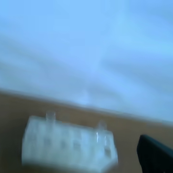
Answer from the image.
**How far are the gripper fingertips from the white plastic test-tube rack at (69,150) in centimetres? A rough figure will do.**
Approximately 22cm

